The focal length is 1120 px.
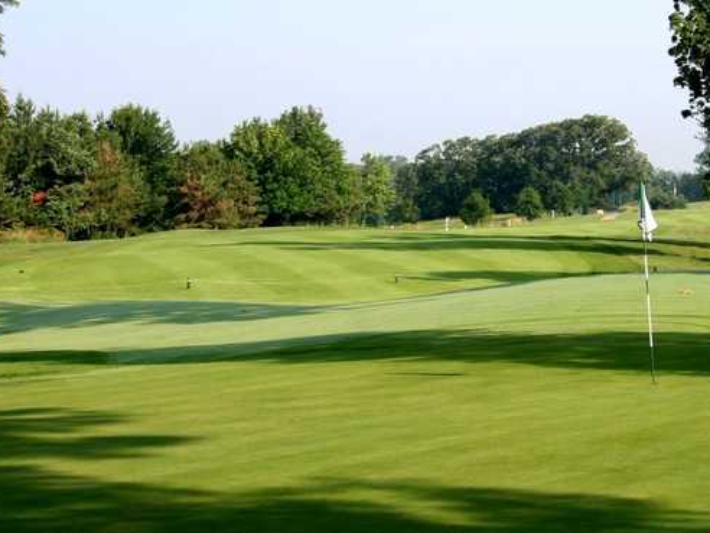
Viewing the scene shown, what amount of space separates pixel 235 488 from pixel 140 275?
49.9 metres

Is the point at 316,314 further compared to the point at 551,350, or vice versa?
the point at 316,314

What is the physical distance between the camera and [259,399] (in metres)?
16.3

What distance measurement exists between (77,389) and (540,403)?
26.7ft

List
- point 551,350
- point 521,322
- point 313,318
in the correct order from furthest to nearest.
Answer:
point 313,318
point 521,322
point 551,350

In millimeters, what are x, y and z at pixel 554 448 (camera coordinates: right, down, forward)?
(2018, 1836, 11362)

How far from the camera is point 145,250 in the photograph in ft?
225

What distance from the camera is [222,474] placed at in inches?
417

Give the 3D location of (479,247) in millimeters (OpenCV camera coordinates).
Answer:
(8292, -1246, 74731)

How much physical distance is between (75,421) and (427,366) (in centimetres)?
771

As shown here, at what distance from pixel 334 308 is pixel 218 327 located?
8.39 m

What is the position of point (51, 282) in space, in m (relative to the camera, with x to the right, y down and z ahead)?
(-15.64, 0.82, 57.80)

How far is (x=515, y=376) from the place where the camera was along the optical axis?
721 inches

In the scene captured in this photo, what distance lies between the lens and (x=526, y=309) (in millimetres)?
32557

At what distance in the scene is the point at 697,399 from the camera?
1491 centimetres

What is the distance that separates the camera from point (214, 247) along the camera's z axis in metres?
70.1

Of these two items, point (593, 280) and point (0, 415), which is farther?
point (593, 280)

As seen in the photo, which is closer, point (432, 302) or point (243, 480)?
point (243, 480)

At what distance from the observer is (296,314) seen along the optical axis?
39.4 m

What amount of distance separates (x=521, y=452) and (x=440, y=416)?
2.83m

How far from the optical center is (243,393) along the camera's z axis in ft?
56.4

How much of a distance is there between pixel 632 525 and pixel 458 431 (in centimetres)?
439

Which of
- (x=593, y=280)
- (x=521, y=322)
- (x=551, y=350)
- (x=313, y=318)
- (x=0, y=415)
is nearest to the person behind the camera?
(x=0, y=415)
